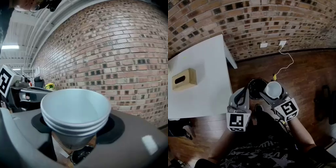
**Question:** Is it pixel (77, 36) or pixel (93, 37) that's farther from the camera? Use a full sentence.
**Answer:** Between pixel (77, 36) and pixel (93, 37), the greater distance from the camera belongs to pixel (77, 36).

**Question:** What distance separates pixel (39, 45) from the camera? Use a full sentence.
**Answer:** The distance between the lens and pixel (39, 45) is 124.3 cm.

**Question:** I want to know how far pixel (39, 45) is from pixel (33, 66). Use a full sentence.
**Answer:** In the real scene, pixel (39, 45) and pixel (33, 66) are separated by 136.8 cm, point to point.

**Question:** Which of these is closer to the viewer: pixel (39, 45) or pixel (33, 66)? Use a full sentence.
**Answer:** Between pixel (39, 45) and pixel (33, 66), the one more in the foreground is pixel (39, 45).

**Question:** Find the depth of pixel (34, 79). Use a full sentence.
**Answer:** Looking through the camera, pixel (34, 79) is about 114.6 cm away.

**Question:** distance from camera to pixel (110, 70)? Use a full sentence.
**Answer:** The camera sees pixel (110, 70) at a depth of 46.7 cm.

